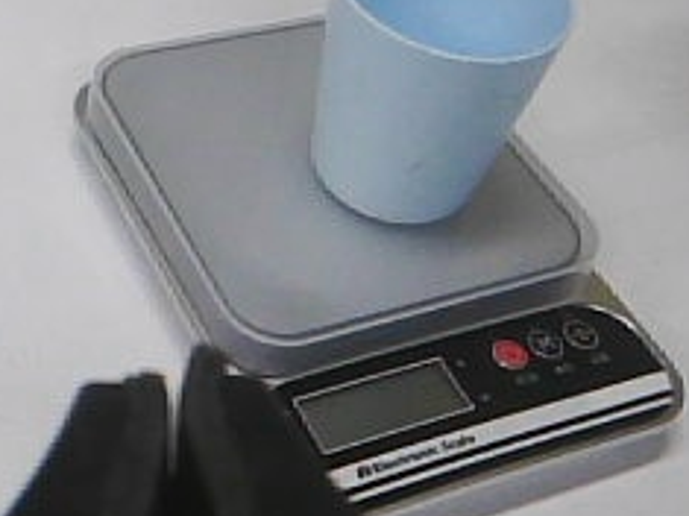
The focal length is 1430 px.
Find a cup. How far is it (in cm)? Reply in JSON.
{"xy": [450, 16], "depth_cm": 48.0}
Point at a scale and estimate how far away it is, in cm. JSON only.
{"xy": [464, 373], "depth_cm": 45.7}
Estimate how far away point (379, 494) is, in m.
0.423
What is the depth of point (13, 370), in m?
0.461
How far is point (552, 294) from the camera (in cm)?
48.3
